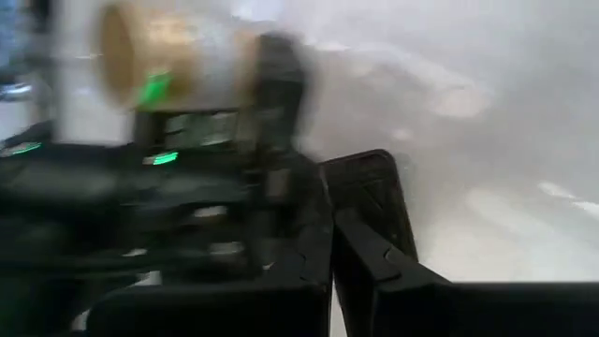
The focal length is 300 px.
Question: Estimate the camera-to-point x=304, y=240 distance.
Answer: Approximately 7.8 cm

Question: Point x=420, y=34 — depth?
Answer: Approximately 16.8 cm

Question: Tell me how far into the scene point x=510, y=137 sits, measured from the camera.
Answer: Approximately 15.4 cm

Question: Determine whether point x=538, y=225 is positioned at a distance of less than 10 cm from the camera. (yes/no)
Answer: No

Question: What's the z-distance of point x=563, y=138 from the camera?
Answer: Approximately 14.3 cm

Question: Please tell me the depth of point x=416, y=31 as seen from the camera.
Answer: Approximately 16.9 cm

